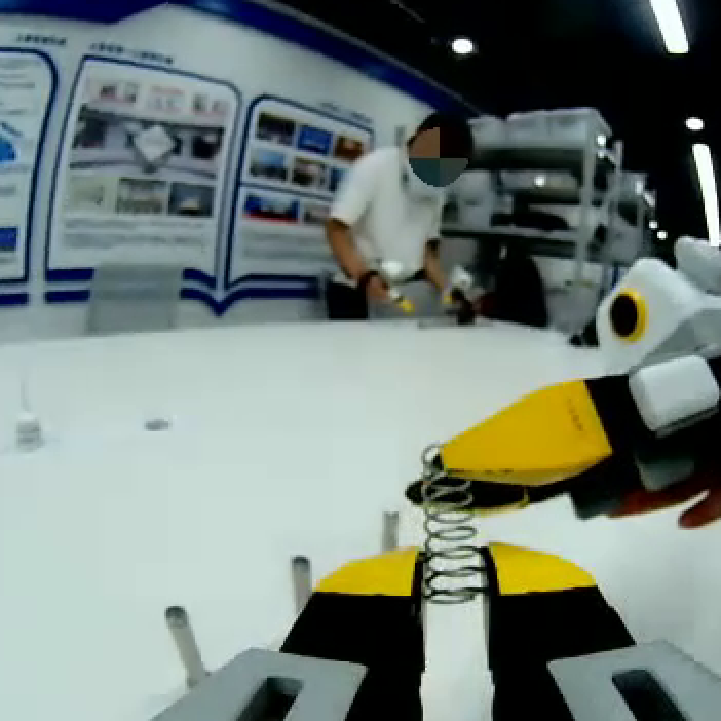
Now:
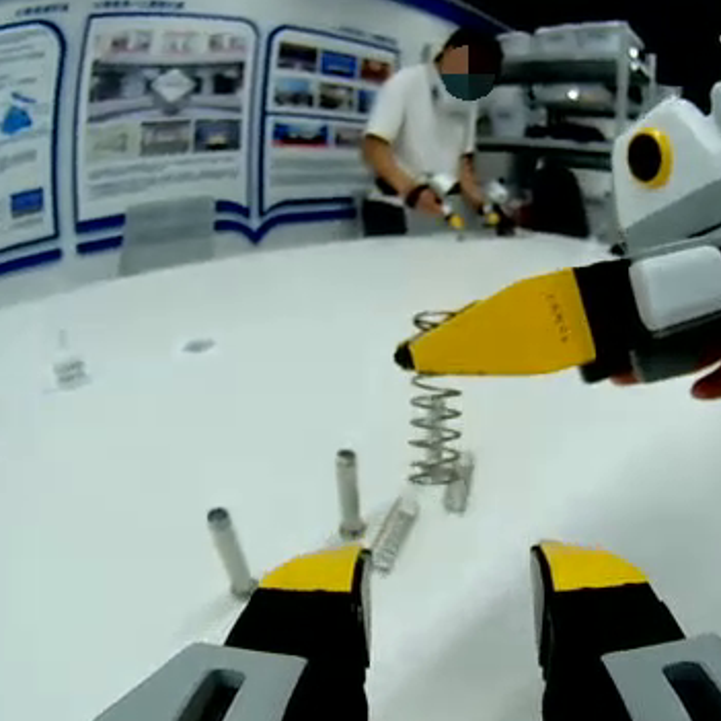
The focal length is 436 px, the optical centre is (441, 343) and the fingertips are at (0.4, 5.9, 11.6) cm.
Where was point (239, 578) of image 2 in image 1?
[194, 670]
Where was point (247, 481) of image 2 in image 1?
[201, 579]
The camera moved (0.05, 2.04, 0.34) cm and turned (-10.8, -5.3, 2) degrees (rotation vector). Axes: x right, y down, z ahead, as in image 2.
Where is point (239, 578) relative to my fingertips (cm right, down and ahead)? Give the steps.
In image 1: (194, 670)
Lens distortion: too large to triangulate
Estimated depth ≈ 17.8 cm
Right of the camera ≈ -10.1 cm
Down from the camera ≈ 11.7 cm
Offset = (right, down, depth) − fingertips = (-10.1, 11.7, 17.8) − (0.4, 5.9, 11.6) = (-10.5, 5.8, 6.2) cm
Between the fingers? no
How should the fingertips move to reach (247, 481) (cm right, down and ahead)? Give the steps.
In image 1: (201, 579)
Lens distortion: too large to triangulate
Estimated depth ≈ 27.2 cm
Right of the camera ≈ -13.6 cm
Down from the camera ≈ 9.7 cm
Offset = (right, down, depth) − fingertips = (-13.6, 9.7, 27.2) − (0.4, 5.9, 11.6) = (-14.0, 3.8, 15.6) cm
Between the fingers? no
